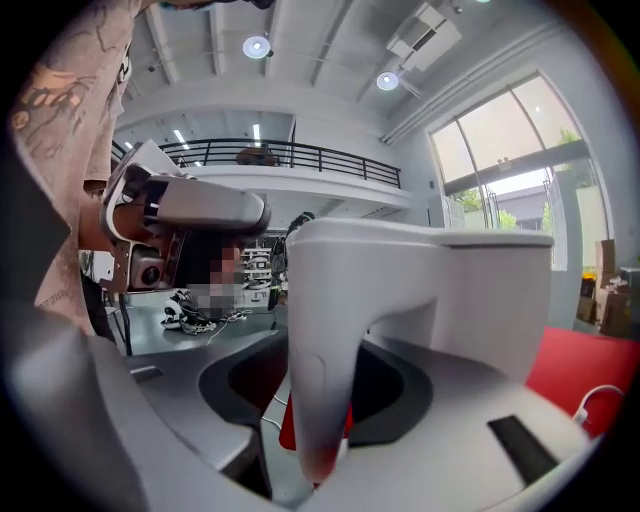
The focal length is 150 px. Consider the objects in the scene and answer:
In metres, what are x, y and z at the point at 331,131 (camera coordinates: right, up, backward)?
(0.262, 3.141, -3.162)

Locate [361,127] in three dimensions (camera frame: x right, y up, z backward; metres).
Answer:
(1.105, 3.528, -3.324)

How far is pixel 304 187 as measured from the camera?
109.73 inches

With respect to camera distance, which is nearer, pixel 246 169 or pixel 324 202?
pixel 246 169

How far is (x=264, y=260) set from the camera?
2703 millimetres

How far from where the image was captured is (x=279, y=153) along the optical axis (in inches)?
116.34

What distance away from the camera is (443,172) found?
2.789 meters

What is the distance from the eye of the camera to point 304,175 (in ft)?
8.915

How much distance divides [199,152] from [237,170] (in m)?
1.242

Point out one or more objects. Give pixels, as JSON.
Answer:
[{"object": "handle", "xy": [320, 369]}]

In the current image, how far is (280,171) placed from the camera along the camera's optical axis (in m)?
2.582

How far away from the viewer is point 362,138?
3378mm

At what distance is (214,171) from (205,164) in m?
0.386

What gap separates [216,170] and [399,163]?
4.437m

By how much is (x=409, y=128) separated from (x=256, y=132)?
4.454 metres

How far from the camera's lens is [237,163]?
2769 millimetres
